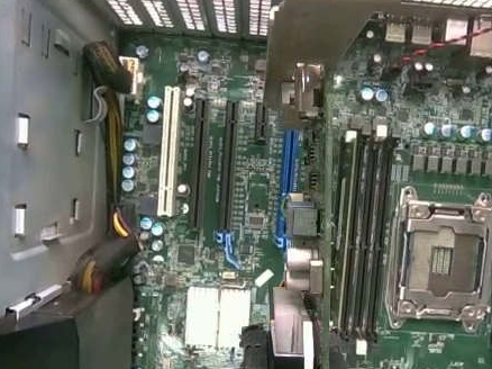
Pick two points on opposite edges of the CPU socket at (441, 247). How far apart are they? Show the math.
True span ≈ 8.3 cm
Opposite edges: (436, 318), (445, 203)
Apparent span = √((445 − 436)² + (318 − 203)²) = 115 px
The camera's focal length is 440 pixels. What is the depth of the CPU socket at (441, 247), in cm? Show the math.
Depth = focal length × true span ÷ apparent span = 440 × 8.3 ÷ 115 = 31.8 cm
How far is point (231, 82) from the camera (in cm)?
30.4
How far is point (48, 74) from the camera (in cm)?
20.6
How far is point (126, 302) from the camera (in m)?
0.28
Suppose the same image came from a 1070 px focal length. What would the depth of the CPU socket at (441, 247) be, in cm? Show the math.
Depth = focal length × true span ÷ apparent span = 1070 × 8.3 ÷ 115 = 77.2 cm
